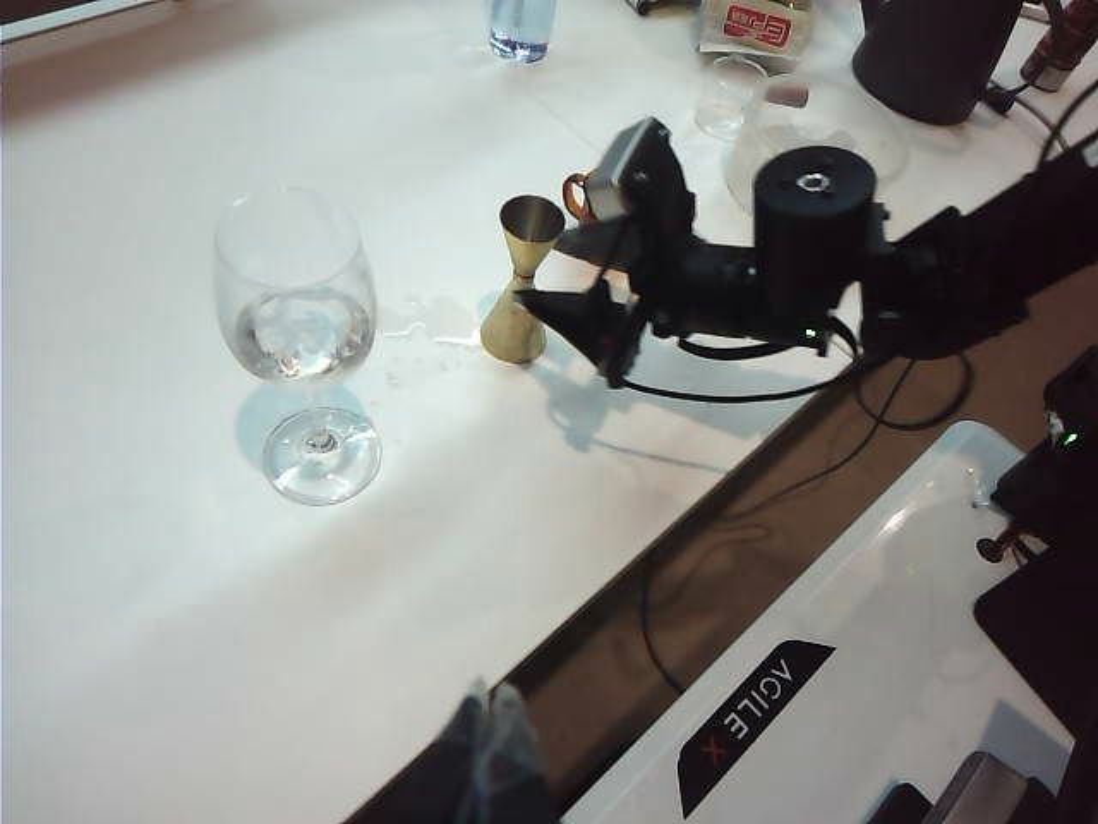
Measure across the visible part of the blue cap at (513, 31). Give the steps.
Physical size ≈ 6.4 cm
Edges: (488, 31), (551, 31)
Size in the image = 551 - 488 = 63 px
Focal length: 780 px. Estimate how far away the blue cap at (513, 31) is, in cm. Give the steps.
Depth = focal length * physical size / size in the image = 780 * 6.4 / 63 = 79.2 cm
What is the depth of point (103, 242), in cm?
59.2
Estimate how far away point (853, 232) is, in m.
0.396
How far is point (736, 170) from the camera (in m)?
0.742
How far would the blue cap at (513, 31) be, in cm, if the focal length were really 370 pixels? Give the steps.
Depth = focal length * physical size / size in the image = 370 * 6.4 / 63 = 37.6 cm
